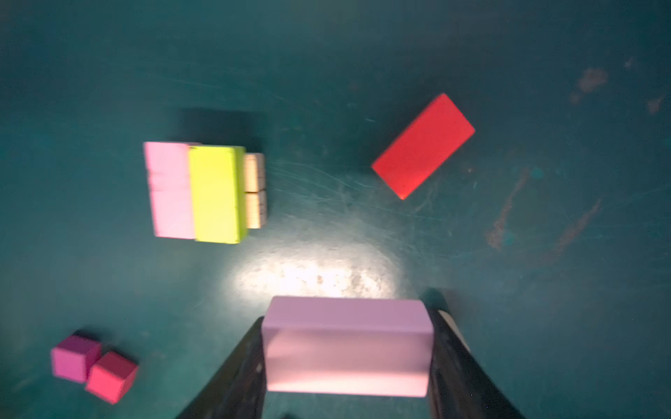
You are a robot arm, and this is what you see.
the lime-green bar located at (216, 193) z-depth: 153 millimeters
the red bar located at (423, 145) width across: 31 millimeters
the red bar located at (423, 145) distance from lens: 148 millimeters
